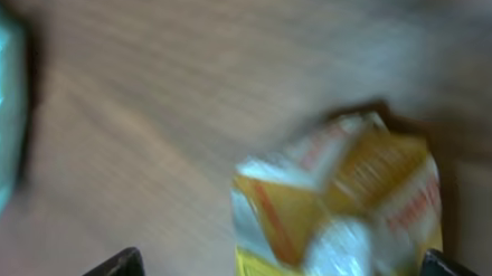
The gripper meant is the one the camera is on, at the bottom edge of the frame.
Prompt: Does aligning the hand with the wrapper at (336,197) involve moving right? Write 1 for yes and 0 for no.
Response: 1

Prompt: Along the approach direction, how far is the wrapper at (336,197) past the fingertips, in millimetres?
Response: 5

